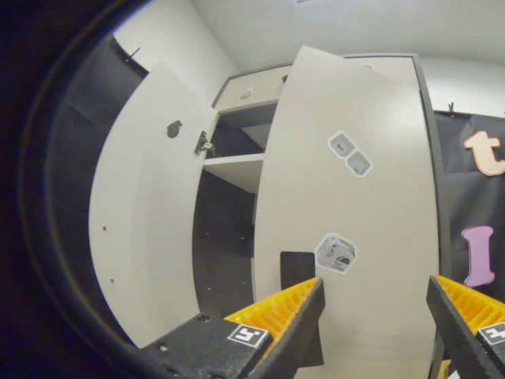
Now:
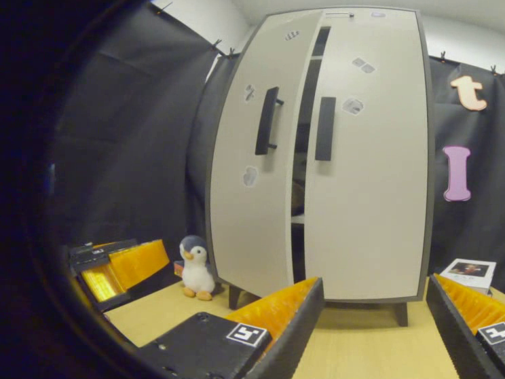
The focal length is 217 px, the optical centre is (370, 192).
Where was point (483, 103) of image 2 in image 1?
[503, 164]
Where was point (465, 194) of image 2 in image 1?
[489, 277]
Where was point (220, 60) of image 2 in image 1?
hidden
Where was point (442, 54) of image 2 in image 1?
[450, 106]
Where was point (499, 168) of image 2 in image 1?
out of view
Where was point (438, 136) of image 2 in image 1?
[454, 216]
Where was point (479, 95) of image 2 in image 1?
[497, 154]
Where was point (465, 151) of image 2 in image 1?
[488, 229]
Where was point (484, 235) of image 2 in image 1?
out of view
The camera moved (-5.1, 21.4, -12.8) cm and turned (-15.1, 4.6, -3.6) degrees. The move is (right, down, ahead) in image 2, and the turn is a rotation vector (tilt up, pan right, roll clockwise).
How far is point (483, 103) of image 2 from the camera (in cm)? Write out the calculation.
Match in image 1: (503, 164)
Lens distortion: too large to triangulate
Depth ~ 103.9 cm
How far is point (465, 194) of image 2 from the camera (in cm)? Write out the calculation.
Match in image 1: (489, 277)
Lens distortion: too large to triangulate
Depth ~ 103.1 cm
